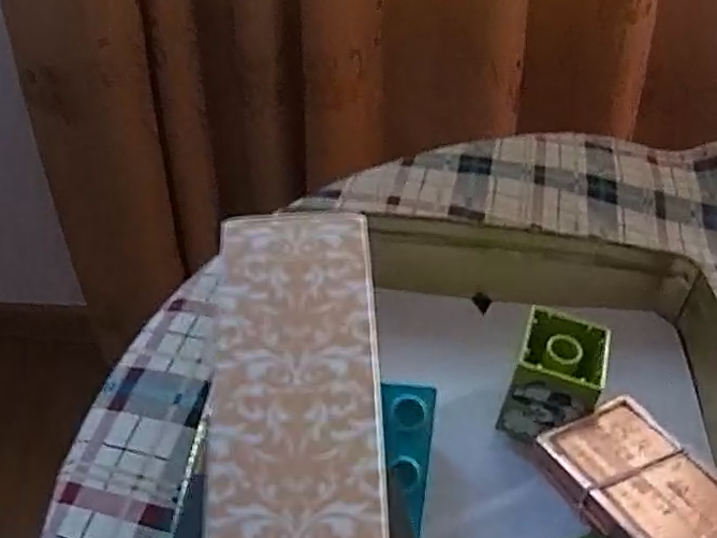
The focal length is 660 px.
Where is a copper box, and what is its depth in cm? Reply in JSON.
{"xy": [652, 499], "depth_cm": 16.5}
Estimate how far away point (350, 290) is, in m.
0.103
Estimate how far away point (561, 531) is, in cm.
20.7
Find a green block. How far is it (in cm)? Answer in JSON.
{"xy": [560, 365], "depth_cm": 20.9}
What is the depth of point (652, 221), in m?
0.349
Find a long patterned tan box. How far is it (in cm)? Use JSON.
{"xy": [297, 456], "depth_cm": 8.9}
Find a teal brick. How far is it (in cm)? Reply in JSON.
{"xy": [410, 446], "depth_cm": 16.4}
